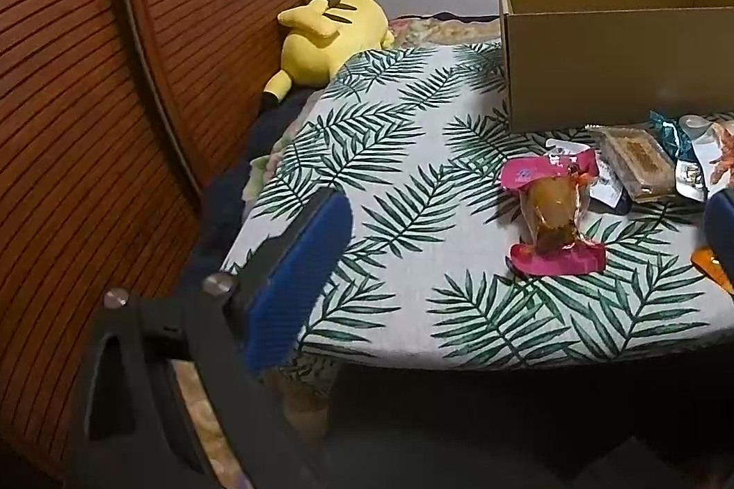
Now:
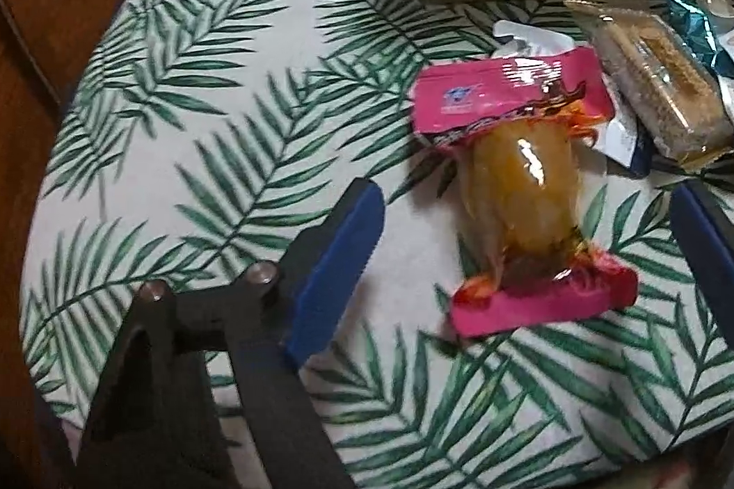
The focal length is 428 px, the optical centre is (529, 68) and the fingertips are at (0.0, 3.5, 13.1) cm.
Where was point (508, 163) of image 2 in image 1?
[543, 193]
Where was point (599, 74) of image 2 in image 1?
[597, 161]
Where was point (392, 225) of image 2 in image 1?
[485, 231]
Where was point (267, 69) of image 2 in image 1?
[417, 164]
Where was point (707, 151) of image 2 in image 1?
[653, 194]
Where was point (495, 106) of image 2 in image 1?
[542, 176]
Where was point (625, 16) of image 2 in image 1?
[621, 132]
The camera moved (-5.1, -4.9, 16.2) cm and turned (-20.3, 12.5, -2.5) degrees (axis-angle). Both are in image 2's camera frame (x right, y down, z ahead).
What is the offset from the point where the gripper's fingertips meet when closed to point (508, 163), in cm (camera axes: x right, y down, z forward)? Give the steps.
Same point in image 1: (543, 193)
Lens distortion: small
Corrected for the turn = (543, 193) rotated by (20.3, -12.5, 2.5) degrees = (447, 37)
Disparity in y = 37 - 163 = -126 px
Pixels from centre = 37 - 68 = -31 px
Depth = (focal length × move down - pixels from centre × move ahead) / disparity = (428 × (-4.9) - (-31) × 16.2) / (-126) = (-2097.2 - (-502.2)) / (-126) = -1595 / (-126) = 12.7 cm
Right of the camera = (x - centre x) × depth / focal length = (508 - 529) × 12.7 / 428 = -0.6 cm
Down from the camera = (y - centre y) × depth / focal length = (163 - 68) × 12.7 / 428 = 2.8 cm
Offset = (right, down, depth) - fingertips = (-0.6, 2.8, 12.7) - (0.0, 3.5, 13.1) = (-0.6, -0.7, -0.4) cm
Between the fingers? yes
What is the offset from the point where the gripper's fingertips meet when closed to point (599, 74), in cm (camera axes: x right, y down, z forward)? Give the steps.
Same point in image 1: (597, 161)
Lens distortion: small
Corrected for the turn = (597, 161) rotated by (20.3, -12.5, 2.5) degrees = (501, 8)
Disparity in x = 501 - 599 = -98 px
Pixels from centre = 501 - 529 = -28 px
Depth = (focal length × move right - pixels from centre × move ahead) / disparity = (428 × (-5.1) - (-28) × 16.2) / (-98) = (-2182.8 - (-453.6)) / (-98) = -1729.2 / (-98) = 17.6 cm
Right of the camera = (x - centre x) × depth / focal length = (599 - 529) × 17.6 / 428 = 2.9 cm
Down from the camera = (y - centre y) × depth / focal length = (74 - 68) × 17.6 / 428 = 0.2 cm
Offset = (right, down, depth) - fingertips = (2.9, 0.2, 17.6) - (0.0, 3.5, 13.1) = (2.9, -3.3, 4.5) cm
Between the fingers? no
